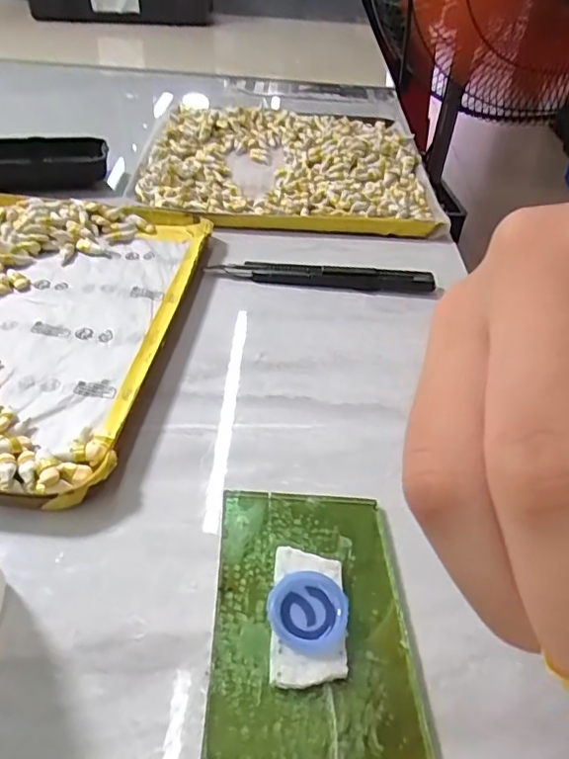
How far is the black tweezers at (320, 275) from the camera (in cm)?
35.4
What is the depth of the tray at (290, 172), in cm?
47.3
